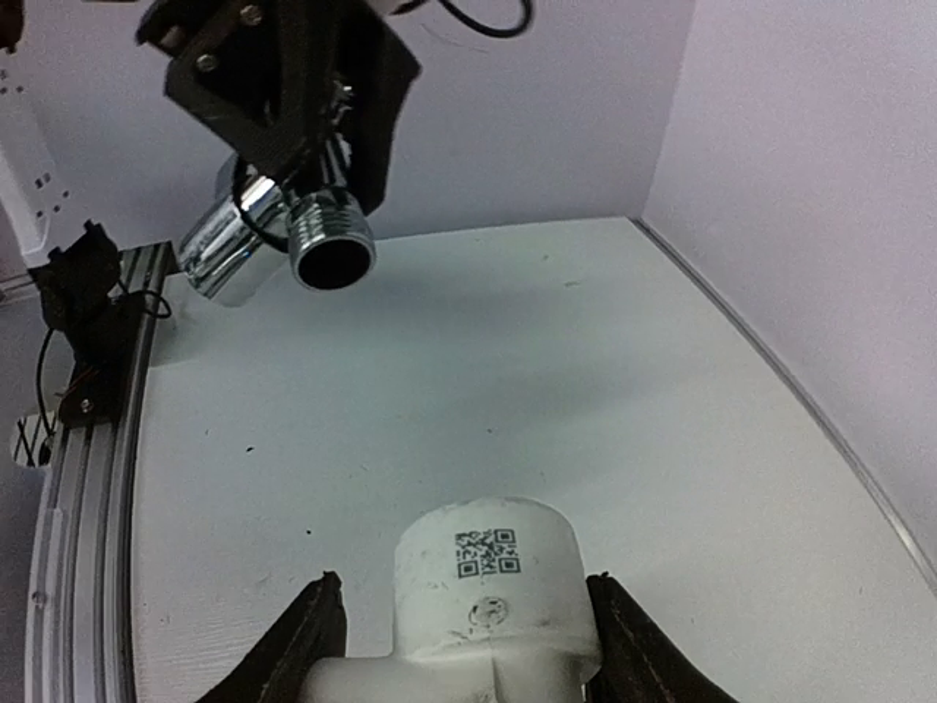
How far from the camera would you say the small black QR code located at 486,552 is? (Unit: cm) 8.1 cm
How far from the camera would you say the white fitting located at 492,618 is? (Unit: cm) 7.0 cm
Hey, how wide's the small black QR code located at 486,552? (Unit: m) 0.010 m
